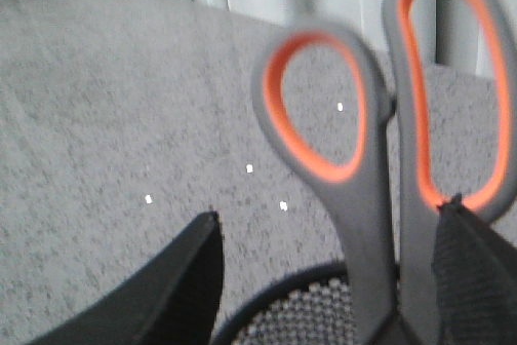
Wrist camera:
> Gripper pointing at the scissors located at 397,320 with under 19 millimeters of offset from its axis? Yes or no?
no
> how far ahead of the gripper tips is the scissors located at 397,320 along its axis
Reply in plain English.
The scissors located at 397,320 is 11 millimeters ahead.
